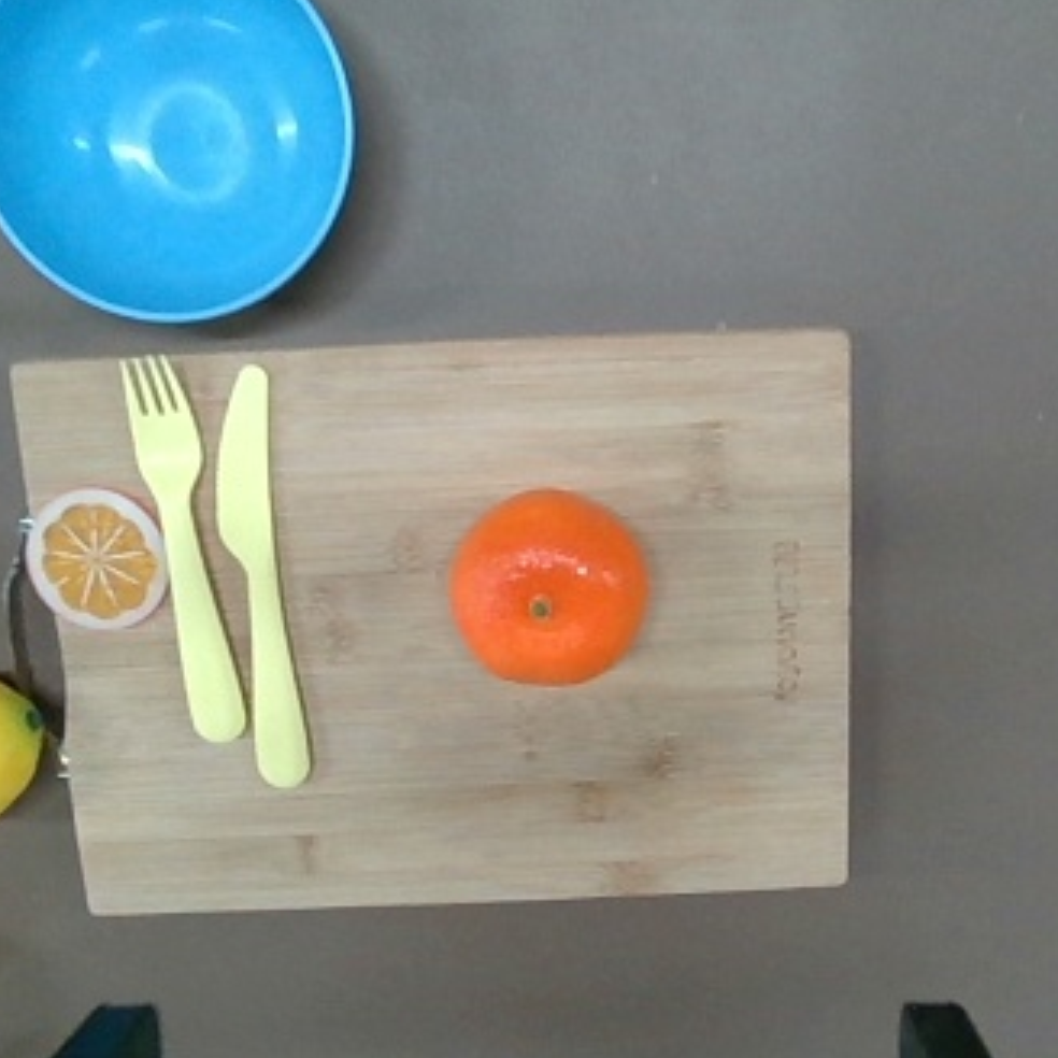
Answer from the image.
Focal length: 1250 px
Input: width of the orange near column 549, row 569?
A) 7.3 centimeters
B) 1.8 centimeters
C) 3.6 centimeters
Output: A
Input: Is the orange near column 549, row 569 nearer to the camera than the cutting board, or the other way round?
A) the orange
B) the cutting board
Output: A
